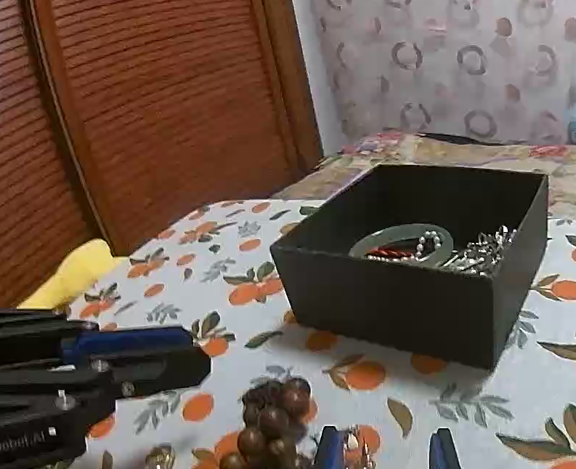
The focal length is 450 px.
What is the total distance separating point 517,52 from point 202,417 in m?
2.052

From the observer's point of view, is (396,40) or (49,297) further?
(396,40)

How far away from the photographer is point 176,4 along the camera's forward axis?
41.67 inches

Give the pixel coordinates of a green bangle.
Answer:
(400,235)

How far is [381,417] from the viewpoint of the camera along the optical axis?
19.2 centimetres

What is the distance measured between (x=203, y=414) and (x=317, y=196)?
96.7 centimetres

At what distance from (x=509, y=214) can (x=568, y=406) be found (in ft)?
0.475

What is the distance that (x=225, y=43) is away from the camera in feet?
3.987

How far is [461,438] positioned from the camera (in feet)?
0.546

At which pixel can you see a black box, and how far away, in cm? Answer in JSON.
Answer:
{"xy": [418, 294], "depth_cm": 19.9}

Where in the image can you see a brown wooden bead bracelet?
[269, 432]

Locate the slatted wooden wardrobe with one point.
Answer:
(26, 61)

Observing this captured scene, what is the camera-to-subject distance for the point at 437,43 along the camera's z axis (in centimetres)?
192.3

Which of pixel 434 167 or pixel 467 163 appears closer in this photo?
pixel 434 167

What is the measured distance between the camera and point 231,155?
1.273 m

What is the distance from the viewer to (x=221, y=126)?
1.239 m

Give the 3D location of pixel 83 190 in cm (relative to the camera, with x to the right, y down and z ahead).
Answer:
(-46.2, -11.7, 93.7)

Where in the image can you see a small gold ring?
(160, 462)

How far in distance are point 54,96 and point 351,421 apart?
3.037ft

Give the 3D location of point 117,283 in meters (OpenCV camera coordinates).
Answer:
(-0.177, 0.042, 0.438)

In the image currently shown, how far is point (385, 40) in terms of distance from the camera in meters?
2.065
